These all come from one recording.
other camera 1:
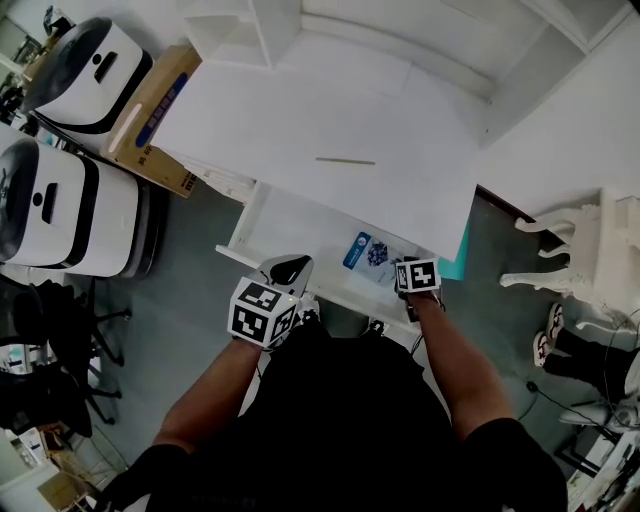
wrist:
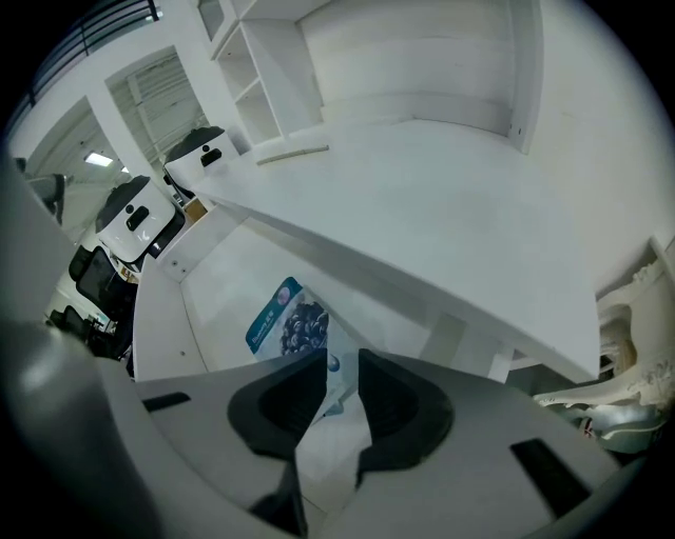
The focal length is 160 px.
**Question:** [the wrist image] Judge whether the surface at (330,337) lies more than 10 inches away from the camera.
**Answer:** no

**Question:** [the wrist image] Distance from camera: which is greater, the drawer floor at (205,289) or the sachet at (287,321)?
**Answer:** drawer floor

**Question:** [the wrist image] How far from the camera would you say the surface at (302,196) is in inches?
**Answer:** 4.9

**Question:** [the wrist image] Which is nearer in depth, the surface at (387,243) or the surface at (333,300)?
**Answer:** surface at (387,243)

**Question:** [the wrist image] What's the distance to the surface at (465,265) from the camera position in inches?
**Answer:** 2.4

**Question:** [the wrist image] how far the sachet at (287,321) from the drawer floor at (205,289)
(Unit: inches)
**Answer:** 9.7

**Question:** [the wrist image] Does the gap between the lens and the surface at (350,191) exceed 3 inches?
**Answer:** yes

